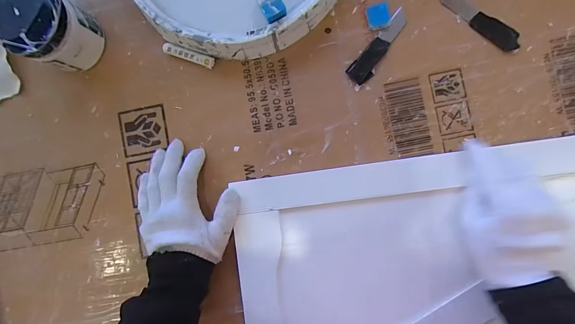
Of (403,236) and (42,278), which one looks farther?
(42,278)

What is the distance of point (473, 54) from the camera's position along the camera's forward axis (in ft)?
1.17

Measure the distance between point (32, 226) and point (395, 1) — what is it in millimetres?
544

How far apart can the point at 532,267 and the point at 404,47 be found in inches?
10.40

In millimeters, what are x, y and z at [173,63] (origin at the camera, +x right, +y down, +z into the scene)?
(-146, -125, 387)

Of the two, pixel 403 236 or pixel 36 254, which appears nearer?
pixel 403 236

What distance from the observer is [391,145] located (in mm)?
366

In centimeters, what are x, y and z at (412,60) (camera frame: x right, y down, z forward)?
(15.0, -12.2, 36.3)

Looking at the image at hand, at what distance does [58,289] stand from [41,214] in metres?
0.10

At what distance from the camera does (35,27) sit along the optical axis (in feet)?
1.07

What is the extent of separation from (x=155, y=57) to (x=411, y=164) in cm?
34.3

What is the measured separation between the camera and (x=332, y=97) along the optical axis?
372 millimetres

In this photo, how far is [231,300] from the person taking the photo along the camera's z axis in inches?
15.10

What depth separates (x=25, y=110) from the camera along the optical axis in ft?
1.31

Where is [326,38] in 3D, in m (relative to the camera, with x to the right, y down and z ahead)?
(0.048, -0.151, 0.374)

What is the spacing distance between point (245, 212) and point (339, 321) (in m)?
0.17

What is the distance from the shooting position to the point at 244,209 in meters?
0.37

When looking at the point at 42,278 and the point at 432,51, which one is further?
the point at 42,278

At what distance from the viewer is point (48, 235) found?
40.1 cm

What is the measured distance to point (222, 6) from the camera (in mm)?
370

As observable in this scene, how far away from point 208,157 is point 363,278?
24.5 centimetres
